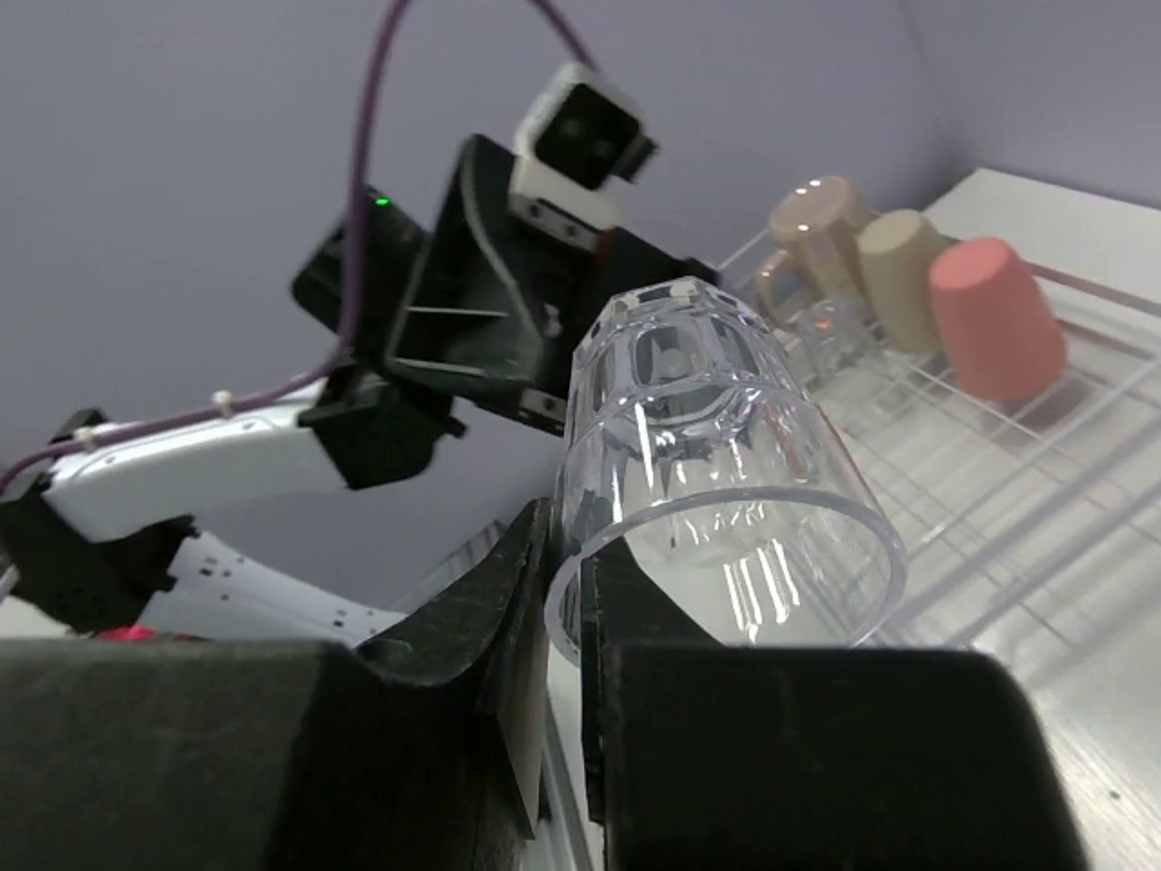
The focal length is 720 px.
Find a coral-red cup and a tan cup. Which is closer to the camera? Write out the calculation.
Coral-red cup: at (1002, 334), depth ≈ 49.2 cm
Tan cup: at (900, 244), depth ≈ 55.0 cm
Comparison: 49.2 < 55.0
Closer: coral-red cup
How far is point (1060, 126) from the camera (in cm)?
65.2
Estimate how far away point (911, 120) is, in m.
0.81
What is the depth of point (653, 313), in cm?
16.6
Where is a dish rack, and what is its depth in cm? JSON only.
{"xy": [1022, 507], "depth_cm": 51.9}
